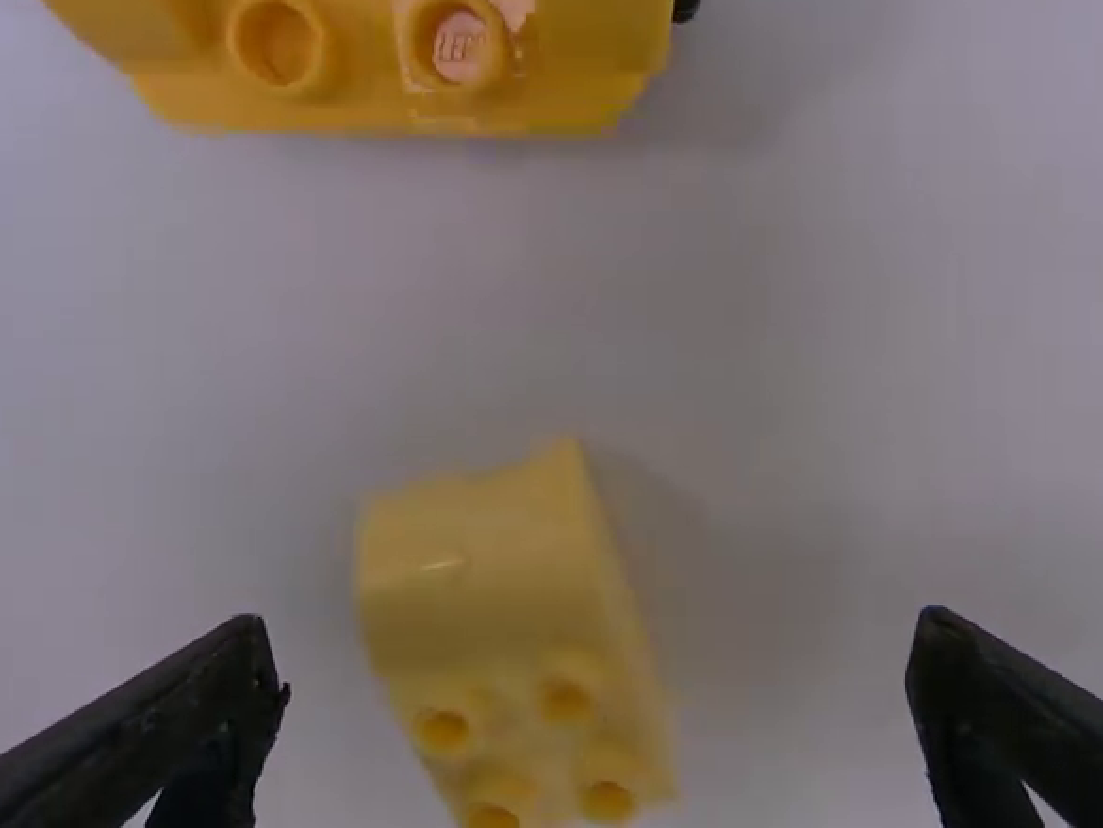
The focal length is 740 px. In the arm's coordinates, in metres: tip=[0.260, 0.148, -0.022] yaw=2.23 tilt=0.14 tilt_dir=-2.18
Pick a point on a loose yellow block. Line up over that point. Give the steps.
Loose yellow block: pixel (494, 583)
Going straight down, the gripper lands at: (594, 655)
Offset right in the image ≈ -0.011 m
Offset up in the image ≈ 0.014 m
Image right, in the arm's axes = (cos(yaw), sin(yaw)) = (cos(2.23), sin(2.23)) = (-0.612, 0.790)
Image up, in the arm's axes = (-sin(yaw), cos(yaw)) = (-0.790, -0.612)
Move = offset right * image right + offset up * image up = -0.011 * (-0.612, 0.790) + 0.014 * (-0.790, -0.612) = (-0.004, -0.017) m
Goal = tip + move = (0.260, 0.148) + (-0.004, -0.017) = (0.256, 0.131) m
Length of the move = sqrt((-0.004)^2 + (-0.017)^2) = 0.017 m
Lined up before moving (within 0.02 m)? 0.017 < 0.02, so yes
